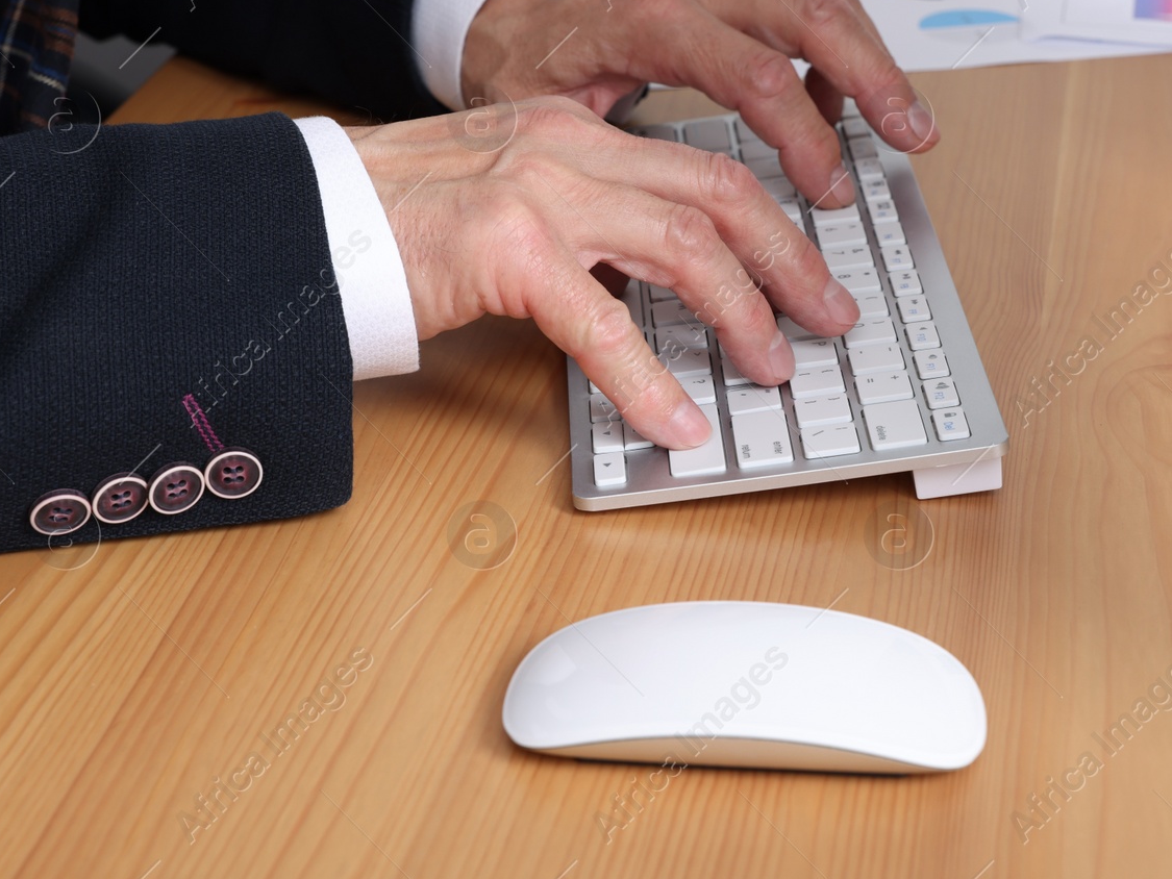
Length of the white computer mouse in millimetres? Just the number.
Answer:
107
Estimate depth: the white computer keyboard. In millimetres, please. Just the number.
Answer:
484
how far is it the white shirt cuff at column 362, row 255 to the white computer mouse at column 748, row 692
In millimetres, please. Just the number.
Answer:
167
